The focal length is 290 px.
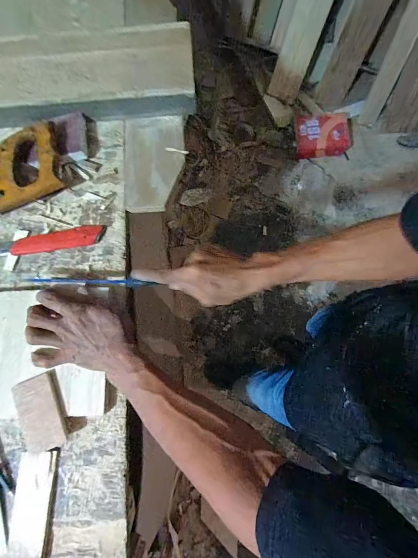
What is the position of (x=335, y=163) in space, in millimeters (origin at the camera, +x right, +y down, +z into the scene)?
(635, -576, 1468)

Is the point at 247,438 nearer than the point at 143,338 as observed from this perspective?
Yes

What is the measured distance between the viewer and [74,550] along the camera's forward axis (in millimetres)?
349

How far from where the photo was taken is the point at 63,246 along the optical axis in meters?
0.43

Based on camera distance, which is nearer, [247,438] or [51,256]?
[247,438]

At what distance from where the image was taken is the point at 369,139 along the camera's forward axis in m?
1.52

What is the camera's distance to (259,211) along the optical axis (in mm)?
1409

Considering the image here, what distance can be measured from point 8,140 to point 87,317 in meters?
0.32

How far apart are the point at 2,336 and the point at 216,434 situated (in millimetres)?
333

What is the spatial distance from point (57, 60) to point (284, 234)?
1081mm

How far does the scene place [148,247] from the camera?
128.4cm

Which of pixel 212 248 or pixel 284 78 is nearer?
pixel 212 248

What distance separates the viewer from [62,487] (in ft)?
1.20

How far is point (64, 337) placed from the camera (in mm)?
364

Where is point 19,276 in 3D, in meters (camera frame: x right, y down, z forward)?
(-0.294, -0.003, 0.440)

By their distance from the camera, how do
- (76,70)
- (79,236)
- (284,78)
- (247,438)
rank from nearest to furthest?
1. (247,438)
2. (79,236)
3. (76,70)
4. (284,78)

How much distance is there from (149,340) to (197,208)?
655 mm

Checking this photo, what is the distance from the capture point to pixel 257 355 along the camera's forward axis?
1239 millimetres

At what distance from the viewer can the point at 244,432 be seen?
0.27 meters

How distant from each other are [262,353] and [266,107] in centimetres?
123.3

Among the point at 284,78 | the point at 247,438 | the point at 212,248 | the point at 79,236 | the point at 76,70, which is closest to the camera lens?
the point at 247,438

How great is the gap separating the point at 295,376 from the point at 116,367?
40.6cm

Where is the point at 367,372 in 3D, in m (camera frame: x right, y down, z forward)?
(0.225, 0.134, 0.410)
